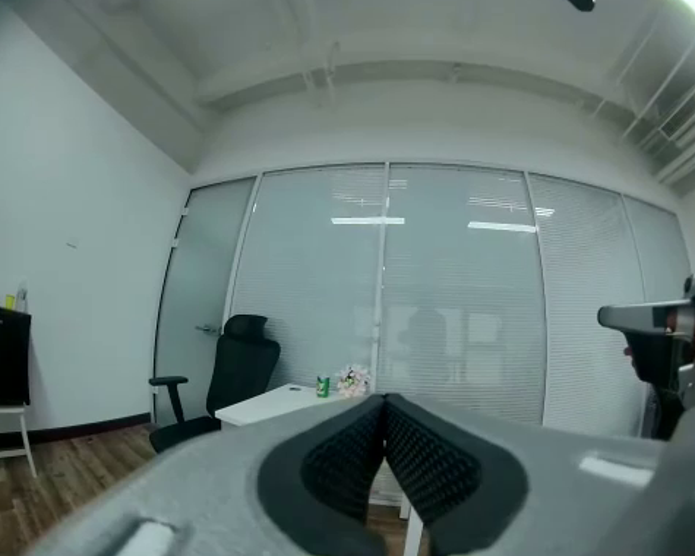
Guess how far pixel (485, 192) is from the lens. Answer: 138.4 centimeters, roughly.
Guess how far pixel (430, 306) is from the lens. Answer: 127.4 centimeters, roughly.
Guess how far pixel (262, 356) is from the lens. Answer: 130.3 centimeters, roughly.
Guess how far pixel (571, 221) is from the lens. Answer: 116.2 centimeters, roughly.
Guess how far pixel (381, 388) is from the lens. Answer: 121.7 centimeters, roughly.
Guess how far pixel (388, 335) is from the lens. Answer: 128.9 centimeters, roughly.
